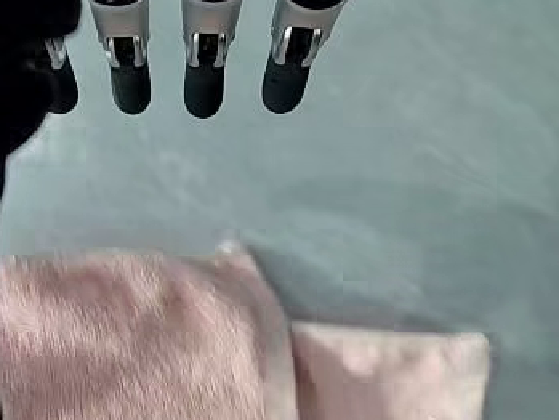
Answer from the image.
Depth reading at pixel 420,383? around 0.351m
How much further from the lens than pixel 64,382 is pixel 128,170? around 0.058m
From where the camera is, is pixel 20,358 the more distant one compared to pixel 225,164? no
